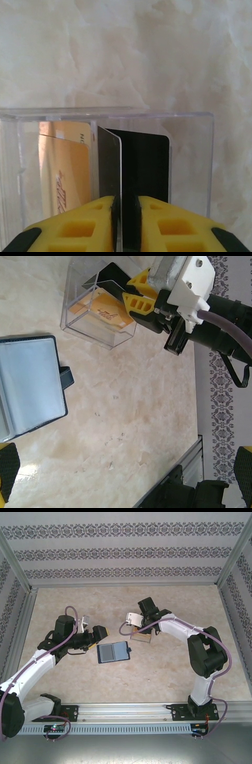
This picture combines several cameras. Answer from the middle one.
How far must I push the gripper forward so the fingertips line up with the tan-orange credit card at (103, 310) in cm? Roughly is fine. Answer: ~24 cm
The dark credit card at (112, 274): offset from the fingertips, in the hand frame in cm? Roughly is fine. Answer: Left by 2 cm, up by 6 cm, forward by 24 cm
In the wrist view, how should the gripper be shifted to sit in line with the tan-orange credit card at (103, 310) in cm? Roughly is fine. Answer: Left by 3 cm, up by 2 cm
Can you tell how far the dark navy card holder at (4, 389) is from the camera in cm? Roughly is fine. Answer: ~22 cm
Which direction and how far sideways to align the fingertips with the dark navy card holder at (4, 389) in cm? Roughly is fine. Answer: Left by 12 cm
